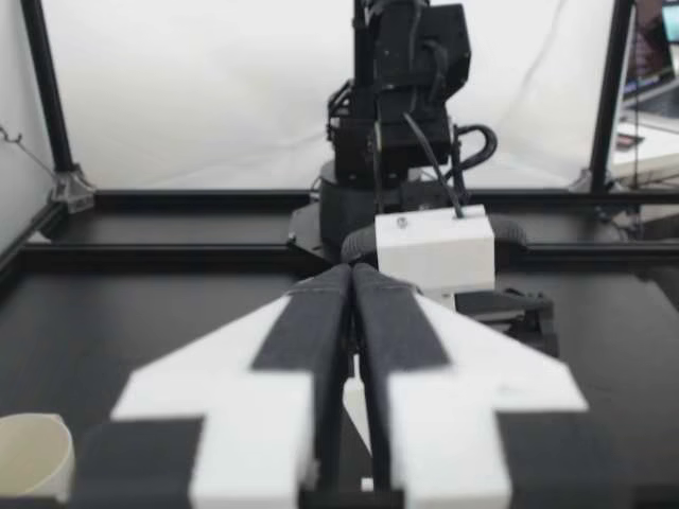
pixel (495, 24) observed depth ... 849 mm
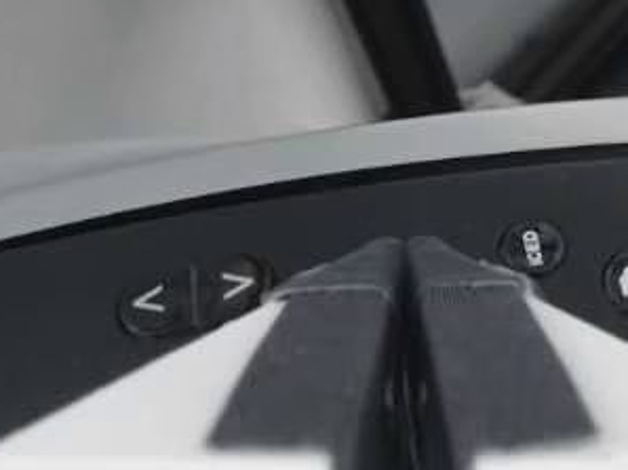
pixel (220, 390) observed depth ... 80 mm
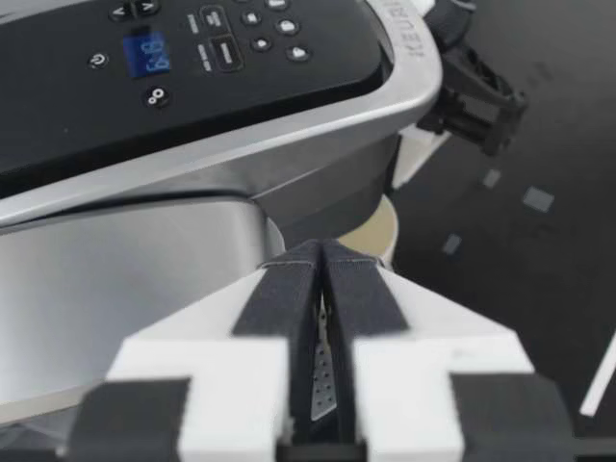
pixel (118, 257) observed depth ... 217 mm
